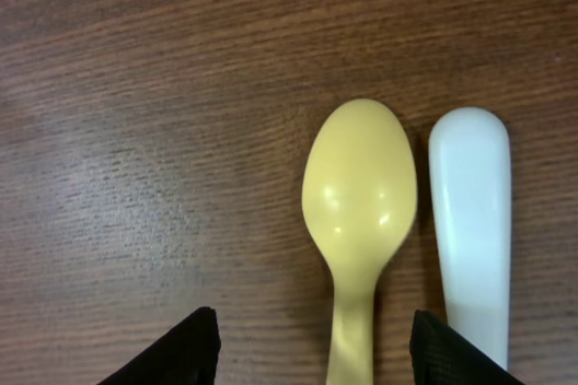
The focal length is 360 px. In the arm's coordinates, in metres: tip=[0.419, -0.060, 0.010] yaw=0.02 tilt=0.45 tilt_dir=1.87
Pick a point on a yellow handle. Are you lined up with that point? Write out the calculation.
Yellow handle: pixel (350, 370)
Going straight down, the gripper lands at: (322, 302)
Offset right in the picture ≈ 0.010 m
Offset up in the picture ≈ -0.019 m
Picture right, in the arm's axes = (cos(yaw), sin(yaw)) = (cos(0.02), sin(0.02)) = (1.000, 0.020)
Picture up, in the arm's axes = (-sin(yaw), cos(yaw)) = (-0.020, 1.000)
Move = offset right × picture right + offset up × picture up = 0.010 × (1.000, 0.020) + (-0.019) × (-0.020, 1.000) = (0.010, -0.019) m
Target = tip + move = (0.419, -0.060) + (0.010, -0.019) = (0.429, -0.079) m
Distance to move = √(0.010² + (-0.019)²) = 0.021 m
Lined up (within 0.02 m)? 0.021 ≥ 0.02, so no
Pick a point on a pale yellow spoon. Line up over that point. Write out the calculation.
Pale yellow spoon: pixel (359, 186)
Going straight down, the gripper lands at: (322, 302)
Offset right in the picture ≈ 0.012 m
Offset up in the picture ≈ 0.038 m
Picture right, in the arm's axes = (cos(yaw), sin(yaw)) = (cos(0.02), sin(0.02)) = (1.000, 0.020)
Picture up, in the arm's axes = (-sin(yaw), cos(yaw)) = (-0.020, 1.000)
Move = offset right × picture right + offset up × picture up = 0.012 × (1.000, 0.020) + 0.038 × (-0.020, 1.000) = (0.011, 0.038) m
Target = tip + move = (0.419, -0.060) + (0.011, 0.038) = (0.430, -0.022) m
Distance to move = √(0.011² + 0.038²) = 0.040 m
Already lined up (within 0.02 m)? 0.040 ≥ 0.02, so no
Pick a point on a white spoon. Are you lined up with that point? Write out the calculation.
White spoon: pixel (469, 142)
Going straight down, the gripper lands at: (322, 302)
Offset right in the picture ≈ 0.043 m
Offset up in the picture ≈ 0.050 m
Picture right, in the arm's axes = (cos(yaw), sin(yaw)) = (cos(0.02), sin(0.02)) = (1.000, 0.020)
Picture up, in the arm's axes = (-sin(yaw), cos(yaw)) = (-0.020, 1.000)
Move = offset right × picture right + offset up × picture up = 0.043 × (1.000, 0.020) + 0.050 × (-0.020, 1.000) = (0.042, 0.051) m
Target = tip + move = (0.419, -0.060) + (0.042, 0.051) = (0.461, -0.009) m
Distance to move = √(0.042² + 0.051²) = 0.066 m
Lined up (within 0.02 m)? 0.066 ≥ 0.02, so no
